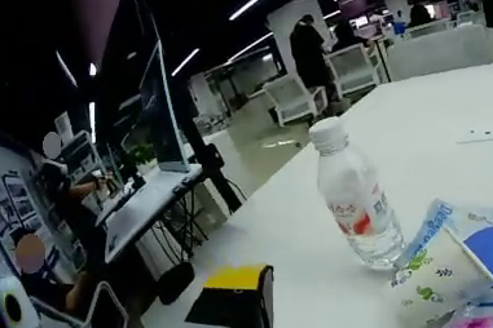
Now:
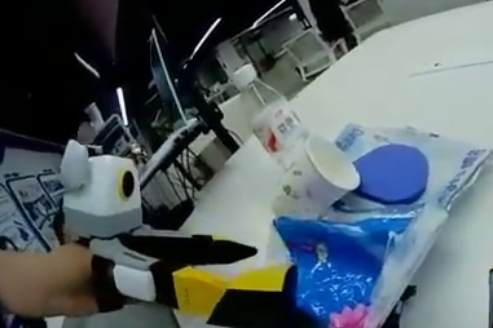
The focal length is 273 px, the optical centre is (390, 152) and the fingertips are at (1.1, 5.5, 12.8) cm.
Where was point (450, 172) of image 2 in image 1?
out of view
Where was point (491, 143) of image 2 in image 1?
out of view
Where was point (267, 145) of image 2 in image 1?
[352, 226]
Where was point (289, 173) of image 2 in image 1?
[424, 272]
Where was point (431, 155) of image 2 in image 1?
out of view
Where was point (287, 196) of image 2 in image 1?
[426, 301]
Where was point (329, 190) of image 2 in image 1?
[483, 288]
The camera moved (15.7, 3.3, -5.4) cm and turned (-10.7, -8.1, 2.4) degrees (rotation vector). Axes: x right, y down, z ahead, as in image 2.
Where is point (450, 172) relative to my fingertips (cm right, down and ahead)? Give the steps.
Same point in image 1: out of view, so can't triangulate
Estimated depth: about 24.4 cm
Right of the camera: about 5.5 cm
Down from the camera: about 1.9 cm
Offset = (right, down, depth) - fingertips = (5.5, 1.9, 24.4) - (1.1, 5.5, 12.8) = (4.4, -3.6, 11.6) cm
Would the fingertips close on that exact spot? no
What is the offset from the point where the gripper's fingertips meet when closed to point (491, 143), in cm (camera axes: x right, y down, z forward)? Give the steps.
Same point in image 1: out of view, so can't triangulate
Estimated depth: about 26.9 cm
Right of the camera: about 10.4 cm
Down from the camera: about -0.8 cm
Offset = (right, down, depth) - fingertips = (10.4, -0.8, 26.9) - (1.1, 5.5, 12.8) = (9.3, -6.3, 14.1) cm
Would the fingertips close on that exact spot? no
